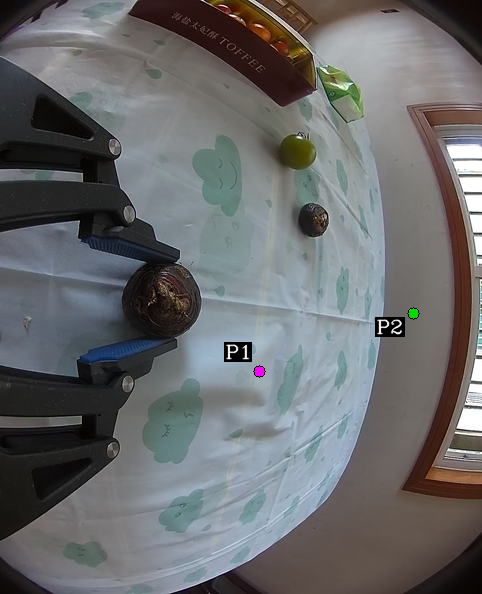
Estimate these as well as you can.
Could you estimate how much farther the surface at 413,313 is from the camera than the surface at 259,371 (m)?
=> 0.371 metres.
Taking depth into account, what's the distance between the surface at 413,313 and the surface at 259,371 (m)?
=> 0.667 metres.
